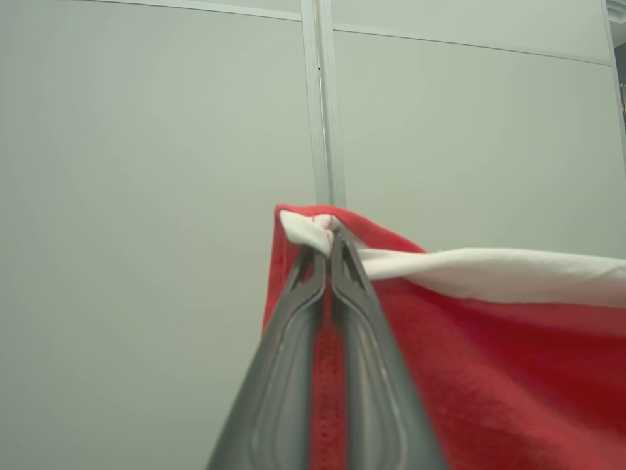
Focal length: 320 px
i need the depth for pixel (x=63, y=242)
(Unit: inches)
I'd estimate 22 inches.
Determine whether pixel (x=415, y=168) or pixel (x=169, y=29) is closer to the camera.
pixel (x=169, y=29)
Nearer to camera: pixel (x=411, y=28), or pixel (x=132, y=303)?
Pretty sure it's pixel (x=132, y=303).
